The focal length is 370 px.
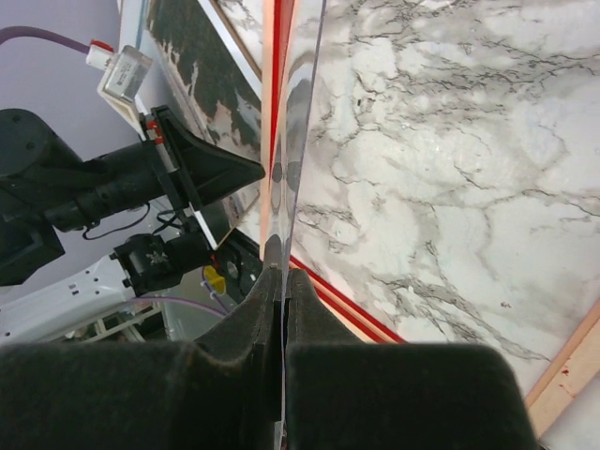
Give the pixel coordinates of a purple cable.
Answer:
(41, 36)

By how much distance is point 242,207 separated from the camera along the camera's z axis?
50.4cm

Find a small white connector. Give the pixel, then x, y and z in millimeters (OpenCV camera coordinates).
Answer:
(123, 69), at (-150, -131, 305)

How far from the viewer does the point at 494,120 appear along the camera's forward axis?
9.38 inches

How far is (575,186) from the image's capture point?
0.217 meters

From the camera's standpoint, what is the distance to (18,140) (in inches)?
10.45

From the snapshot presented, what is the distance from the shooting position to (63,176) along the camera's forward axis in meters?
0.289

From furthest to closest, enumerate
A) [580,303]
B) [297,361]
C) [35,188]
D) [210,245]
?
[210,245] → [35,188] → [580,303] → [297,361]

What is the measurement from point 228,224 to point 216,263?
112 millimetres

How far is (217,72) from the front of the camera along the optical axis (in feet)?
1.454

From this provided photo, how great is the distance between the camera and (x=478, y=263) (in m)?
0.280

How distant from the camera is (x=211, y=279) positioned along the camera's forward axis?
0.683 meters

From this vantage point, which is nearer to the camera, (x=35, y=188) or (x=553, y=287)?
(x=553, y=287)

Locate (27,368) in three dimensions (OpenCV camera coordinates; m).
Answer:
(-0.024, 0.013, 0.032)

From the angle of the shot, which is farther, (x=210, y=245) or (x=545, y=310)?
(x=210, y=245)

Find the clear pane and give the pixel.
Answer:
[303, 112]

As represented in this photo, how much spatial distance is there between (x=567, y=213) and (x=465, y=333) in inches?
5.22

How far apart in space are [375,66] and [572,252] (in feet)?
0.630

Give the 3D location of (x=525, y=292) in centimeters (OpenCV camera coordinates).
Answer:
(15.9, 4.7, 26.0)

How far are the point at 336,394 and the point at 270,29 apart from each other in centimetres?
35.4
